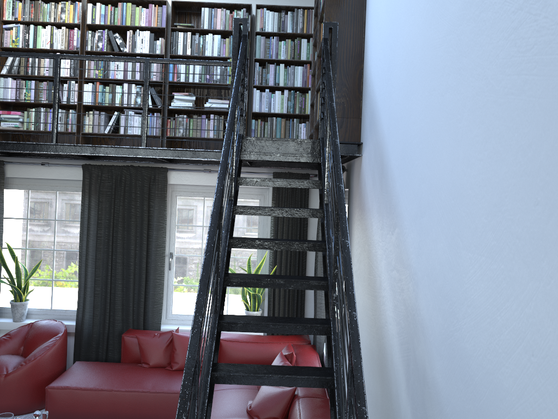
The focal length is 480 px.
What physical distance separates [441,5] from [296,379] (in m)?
1.62

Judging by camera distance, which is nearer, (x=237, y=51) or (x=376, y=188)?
(x=376, y=188)

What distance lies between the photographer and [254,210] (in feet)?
9.28

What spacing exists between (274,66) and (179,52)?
103 centimetres

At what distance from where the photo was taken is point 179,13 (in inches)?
213

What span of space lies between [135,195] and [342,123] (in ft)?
9.23

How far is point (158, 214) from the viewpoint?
5.28 meters

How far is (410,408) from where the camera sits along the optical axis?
6.46 ft

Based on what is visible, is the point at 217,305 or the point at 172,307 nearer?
the point at 217,305

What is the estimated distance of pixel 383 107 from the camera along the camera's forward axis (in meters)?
2.72

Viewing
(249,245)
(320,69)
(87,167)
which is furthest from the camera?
(87,167)

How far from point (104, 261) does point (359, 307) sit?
3.24 metres

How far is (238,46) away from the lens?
136 inches

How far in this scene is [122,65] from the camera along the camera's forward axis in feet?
16.9

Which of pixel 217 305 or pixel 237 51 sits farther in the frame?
pixel 237 51

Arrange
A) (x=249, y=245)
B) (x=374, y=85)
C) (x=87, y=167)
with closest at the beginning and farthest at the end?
(x=249, y=245)
(x=374, y=85)
(x=87, y=167)

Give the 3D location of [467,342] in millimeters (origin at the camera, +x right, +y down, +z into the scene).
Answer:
(556, 450, 1422)

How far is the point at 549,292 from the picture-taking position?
101 centimetres

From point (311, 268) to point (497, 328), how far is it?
13.8 ft

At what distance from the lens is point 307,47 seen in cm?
517

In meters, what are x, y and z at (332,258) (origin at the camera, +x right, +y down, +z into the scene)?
(0.27, 0.35, 2.43)

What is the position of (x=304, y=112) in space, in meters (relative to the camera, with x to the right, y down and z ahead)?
(0.28, -0.83, 5.15)

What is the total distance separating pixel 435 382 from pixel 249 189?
4008mm
